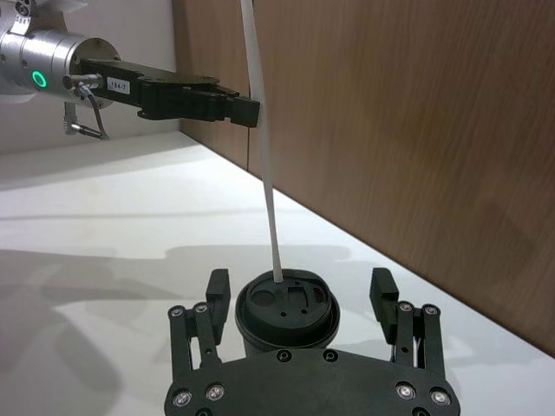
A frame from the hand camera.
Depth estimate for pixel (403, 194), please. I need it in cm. Roughly 48.2 centimetres
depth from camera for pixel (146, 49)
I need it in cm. Roughly 86.1 centimetres
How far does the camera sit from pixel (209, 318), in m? Roughly 0.147 metres
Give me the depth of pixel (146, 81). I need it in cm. Roughly 22.4 centimetres
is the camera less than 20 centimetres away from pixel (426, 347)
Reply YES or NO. YES
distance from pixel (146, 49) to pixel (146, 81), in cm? Roughly 75.6 centimetres
